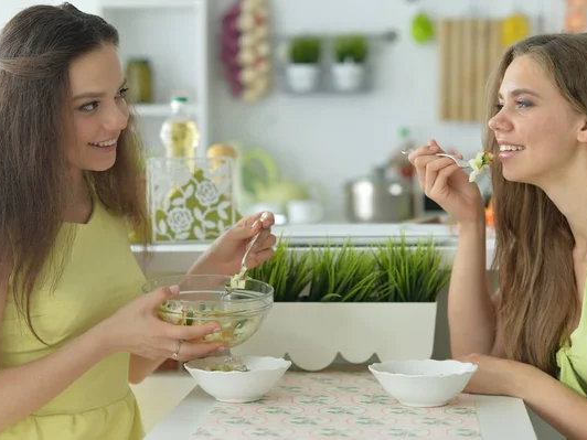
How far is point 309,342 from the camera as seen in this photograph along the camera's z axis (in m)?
1.68

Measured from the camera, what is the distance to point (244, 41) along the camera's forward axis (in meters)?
4.40

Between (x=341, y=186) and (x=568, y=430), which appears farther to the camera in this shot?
(x=341, y=186)

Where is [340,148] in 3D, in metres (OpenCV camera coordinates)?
(0.22, -0.34, 4.53)

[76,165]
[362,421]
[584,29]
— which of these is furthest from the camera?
[584,29]

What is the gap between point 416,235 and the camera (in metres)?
1.92

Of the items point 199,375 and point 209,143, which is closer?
point 199,375

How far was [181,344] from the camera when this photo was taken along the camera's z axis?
1426 millimetres

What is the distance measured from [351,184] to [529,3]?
3.99ft

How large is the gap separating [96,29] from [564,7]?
3.27 metres

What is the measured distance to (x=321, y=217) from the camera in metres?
4.34

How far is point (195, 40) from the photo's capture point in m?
4.46

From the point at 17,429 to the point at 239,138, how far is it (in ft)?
10.3

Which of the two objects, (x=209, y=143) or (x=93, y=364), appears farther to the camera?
(x=209, y=143)

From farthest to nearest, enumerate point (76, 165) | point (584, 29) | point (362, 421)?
point (584, 29) > point (76, 165) > point (362, 421)

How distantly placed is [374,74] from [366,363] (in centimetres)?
290

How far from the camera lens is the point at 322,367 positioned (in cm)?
168

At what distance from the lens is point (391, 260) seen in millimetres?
1708

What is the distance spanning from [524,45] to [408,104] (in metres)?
2.80

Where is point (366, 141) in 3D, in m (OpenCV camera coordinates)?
(0.35, -0.37, 4.51)

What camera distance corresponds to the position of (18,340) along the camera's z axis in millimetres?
1505

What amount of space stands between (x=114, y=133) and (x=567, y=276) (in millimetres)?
839

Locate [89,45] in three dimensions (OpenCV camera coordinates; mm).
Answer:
(-326, -279, 1521)
